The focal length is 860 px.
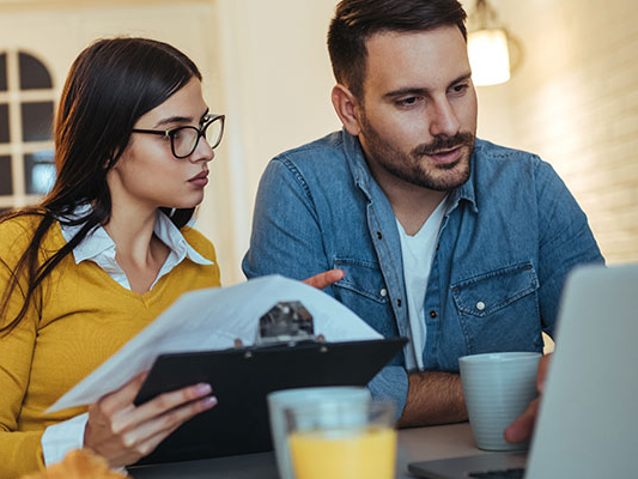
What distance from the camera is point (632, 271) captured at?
0.63 m

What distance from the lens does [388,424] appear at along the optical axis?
2.11ft

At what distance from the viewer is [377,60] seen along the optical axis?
1.53 m

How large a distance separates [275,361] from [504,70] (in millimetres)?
2591

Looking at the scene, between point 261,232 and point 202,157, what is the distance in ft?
0.57

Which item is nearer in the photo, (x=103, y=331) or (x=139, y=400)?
(x=139, y=400)

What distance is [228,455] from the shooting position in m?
0.98

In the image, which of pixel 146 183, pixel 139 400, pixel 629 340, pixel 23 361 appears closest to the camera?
pixel 629 340

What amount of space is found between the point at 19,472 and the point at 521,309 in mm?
865

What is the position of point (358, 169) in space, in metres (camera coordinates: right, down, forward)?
(0.07, -0.13, 1.58)

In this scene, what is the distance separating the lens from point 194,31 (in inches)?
146

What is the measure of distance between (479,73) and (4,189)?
2013mm

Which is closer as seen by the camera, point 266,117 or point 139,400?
point 139,400

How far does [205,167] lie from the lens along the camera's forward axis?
1.49 metres

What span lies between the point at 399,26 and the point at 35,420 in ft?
2.91

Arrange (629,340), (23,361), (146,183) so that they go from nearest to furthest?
(629,340)
(23,361)
(146,183)

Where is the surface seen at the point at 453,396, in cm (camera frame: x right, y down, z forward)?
(19, 22, 120)

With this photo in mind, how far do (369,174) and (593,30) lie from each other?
1667 millimetres

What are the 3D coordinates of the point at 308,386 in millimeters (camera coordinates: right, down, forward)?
(-11, 144, 840)

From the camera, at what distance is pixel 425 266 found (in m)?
1.54

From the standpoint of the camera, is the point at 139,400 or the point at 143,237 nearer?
the point at 139,400

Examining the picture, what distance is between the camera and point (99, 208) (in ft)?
4.75

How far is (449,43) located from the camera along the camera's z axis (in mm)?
1487
